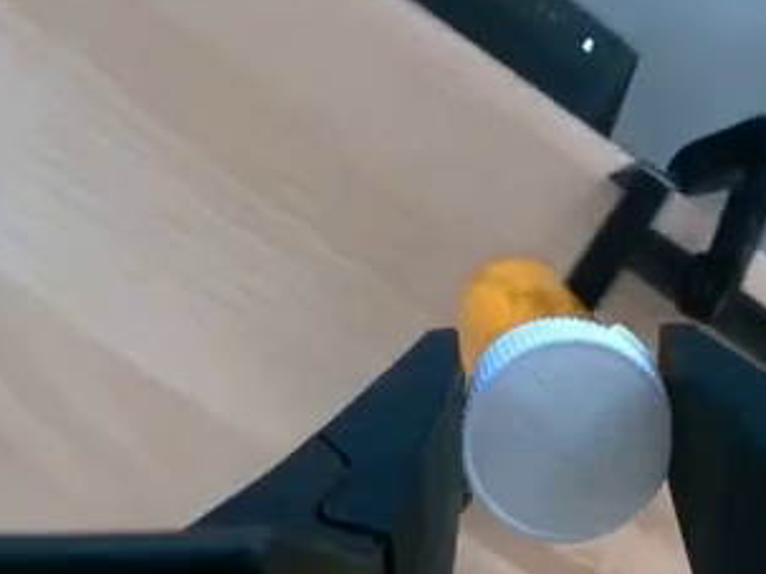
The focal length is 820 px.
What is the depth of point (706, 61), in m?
1.27
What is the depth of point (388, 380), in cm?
8.8
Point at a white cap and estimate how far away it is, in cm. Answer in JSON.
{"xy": [565, 426], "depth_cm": 9.8}
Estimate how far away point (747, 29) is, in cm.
128.5
